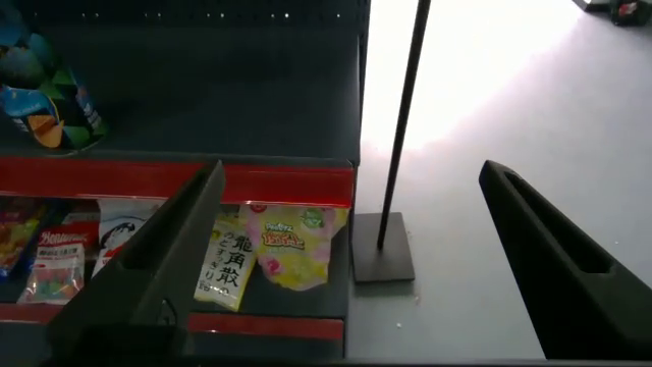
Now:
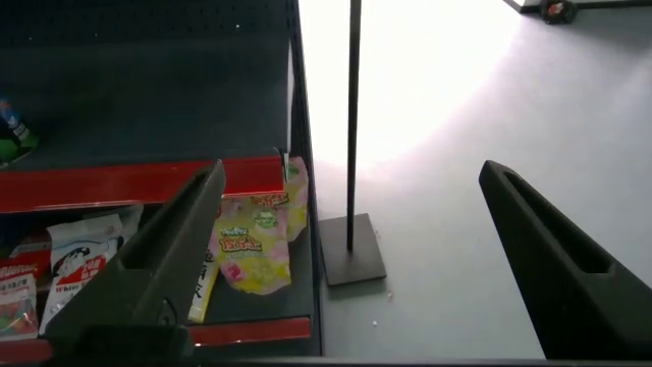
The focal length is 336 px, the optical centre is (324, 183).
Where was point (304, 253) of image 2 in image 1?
[342, 251]
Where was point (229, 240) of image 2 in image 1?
[272, 234]
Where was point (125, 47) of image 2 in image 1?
[189, 32]
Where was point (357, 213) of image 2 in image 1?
[391, 212]
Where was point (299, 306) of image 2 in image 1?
[333, 307]
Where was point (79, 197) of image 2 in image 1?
[146, 191]
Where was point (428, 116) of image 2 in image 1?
[473, 117]
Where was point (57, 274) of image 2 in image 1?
[104, 247]
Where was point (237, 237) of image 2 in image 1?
[281, 232]
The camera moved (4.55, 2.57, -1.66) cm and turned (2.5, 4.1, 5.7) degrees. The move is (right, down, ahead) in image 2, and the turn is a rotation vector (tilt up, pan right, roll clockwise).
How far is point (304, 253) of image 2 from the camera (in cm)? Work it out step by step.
In image 1: (342, 251)
Lens distortion: small
With the camera's turn undone = (342, 251) rotated by (-2.5, -4.1, -5.7) degrees = (325, 265)
Disparity in x = 325 - 304 = 21 px
Pixels from centre = 325 - 324 = 1 px
Depth = (focal length · move right - pixels from centre · move ahead) / disparity = (336 · 4.55 - 1 · (-1.66)) / 21 = (1528.8 - (-1.66)) / 21 = 1530.46 / 21 = 72.9 cm
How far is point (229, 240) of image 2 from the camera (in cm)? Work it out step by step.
In image 1: (272, 234)
Lens distortion: small
With the camera's turn undone = (272, 234) rotated by (-2.5, -4.1, -5.7) degrees = (253, 256)
Disparity in x = 253 - 229 = 24 px
Pixels from centre = 253 - 324 = -71 px
Depth = (focal length · move right - pixels from centre · move ahead) / disparity = (336 · 4.55 - (-71) · (-1.66)) / 24 = (1528.8 - 117.86) / 24 = 1410.94 / 24 = 58.8 cm
